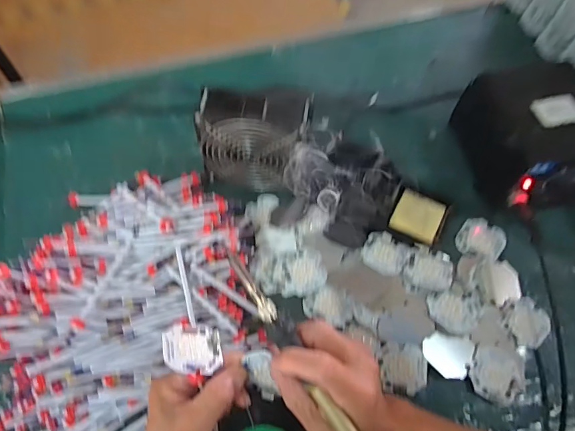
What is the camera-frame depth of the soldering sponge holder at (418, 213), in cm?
46.5
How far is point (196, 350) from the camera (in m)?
0.320
